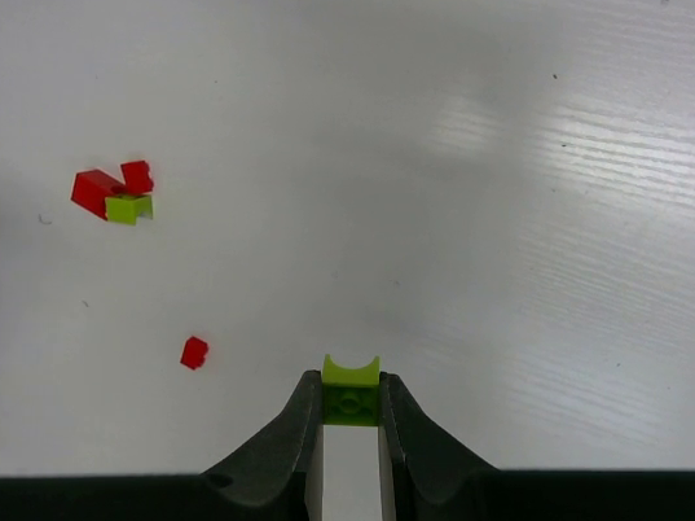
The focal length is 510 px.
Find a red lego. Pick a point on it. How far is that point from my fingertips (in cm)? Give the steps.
Where the fingertips would meet: at (353, 382), depth ≈ 14.9 cm
Red lego: at (139, 182), depth ≈ 25.8 cm
Forward = object depth - fingertip depth = 25.8 - 14.9 = 10.9 cm
Right of the fingertips ≈ -11.1 cm
Down from the fingertips ≈ -8.6 cm
Distance = √(forward² + right² + down²) = √(10.9² + (-11.1)² + (-8.6)²) = 17.8 cm
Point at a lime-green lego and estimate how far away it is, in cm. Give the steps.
Position in the image: (351, 389)
Opposite edges: (350, 424), (351, 369)
Apparent span = √((351 - 350)² + (424 - 369)²) = 55 px
Physical span ≈ 1.5 cm
Distance = focal length × physical span / apparent span = 510 × 1.5 / 55 = 13.9 cm
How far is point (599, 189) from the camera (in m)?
0.21
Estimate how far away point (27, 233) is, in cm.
29.3
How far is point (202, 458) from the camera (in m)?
0.32
